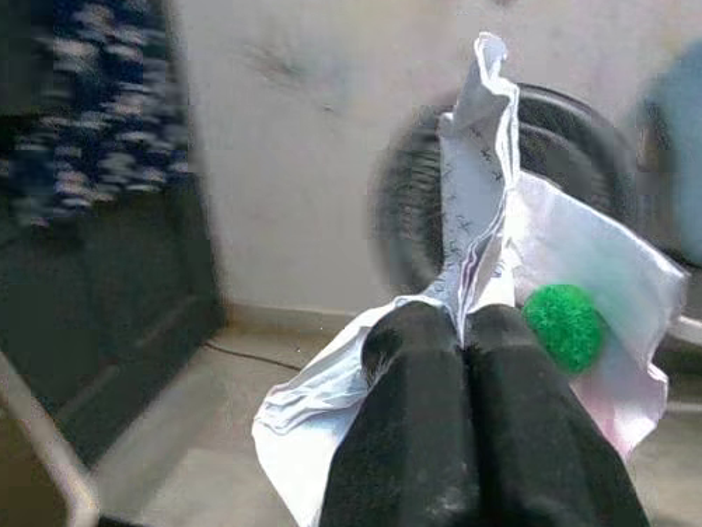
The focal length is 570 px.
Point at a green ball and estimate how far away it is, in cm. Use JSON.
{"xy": [565, 324], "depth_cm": 11.5}
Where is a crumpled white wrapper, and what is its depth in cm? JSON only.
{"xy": [524, 251], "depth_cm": 12.4}
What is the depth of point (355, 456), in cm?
6.5
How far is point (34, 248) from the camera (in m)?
0.99
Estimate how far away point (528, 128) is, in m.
0.53
